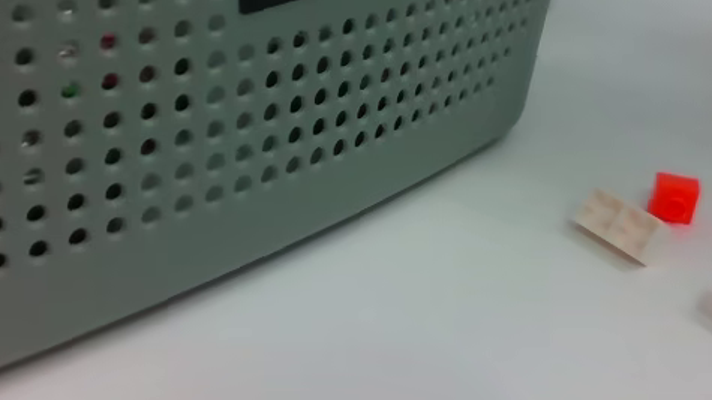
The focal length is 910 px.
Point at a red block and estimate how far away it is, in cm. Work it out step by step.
Location: (675, 198)
Edge pixels: (652, 192), (696, 204)
Size in the image = √((696 − 652)² + (204 − 192)²) = 46 px
True size ≈ 1.7 cm
Depth = focal length × true size ÷ size in the image = 910 × 1.7 ÷ 46 = 33.6 cm
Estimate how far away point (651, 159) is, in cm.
40.3
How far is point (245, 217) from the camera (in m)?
0.276
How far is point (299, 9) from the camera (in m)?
0.259
